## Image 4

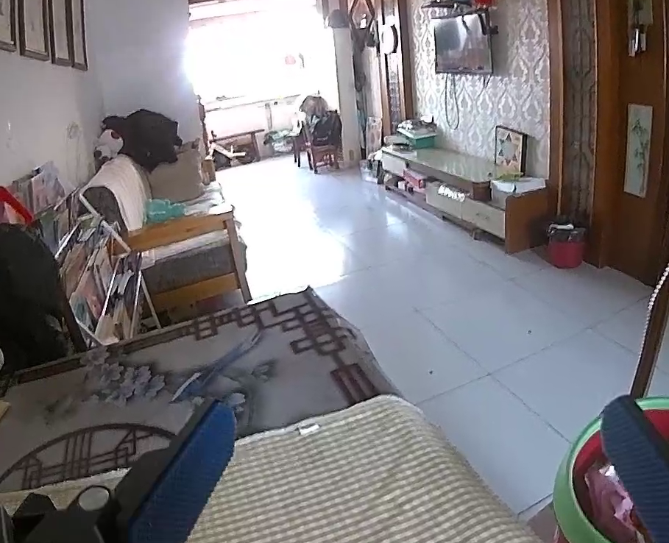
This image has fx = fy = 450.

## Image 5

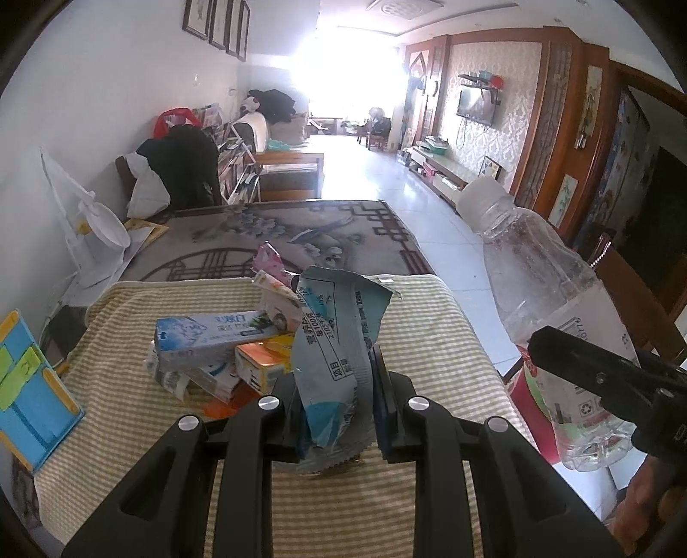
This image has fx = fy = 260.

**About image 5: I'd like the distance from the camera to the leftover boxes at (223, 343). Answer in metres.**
0.26 metres

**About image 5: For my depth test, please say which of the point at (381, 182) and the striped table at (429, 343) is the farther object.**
the point at (381, 182)

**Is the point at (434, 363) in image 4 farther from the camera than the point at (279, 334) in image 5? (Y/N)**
Y

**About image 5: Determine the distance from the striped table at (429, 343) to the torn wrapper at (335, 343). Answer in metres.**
0.34 metres

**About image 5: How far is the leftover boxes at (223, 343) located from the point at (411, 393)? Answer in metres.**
0.24 metres

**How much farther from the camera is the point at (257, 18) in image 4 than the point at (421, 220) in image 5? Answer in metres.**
2.49 metres

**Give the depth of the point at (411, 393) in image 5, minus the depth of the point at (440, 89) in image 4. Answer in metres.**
-3.43 metres

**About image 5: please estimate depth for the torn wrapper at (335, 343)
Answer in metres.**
0.09 metres

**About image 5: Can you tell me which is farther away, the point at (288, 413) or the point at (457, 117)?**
the point at (457, 117)

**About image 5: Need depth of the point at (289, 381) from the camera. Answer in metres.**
0.09 metres

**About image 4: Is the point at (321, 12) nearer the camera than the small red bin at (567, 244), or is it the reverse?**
the small red bin at (567, 244)

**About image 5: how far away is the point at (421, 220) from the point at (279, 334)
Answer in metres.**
2.36 metres

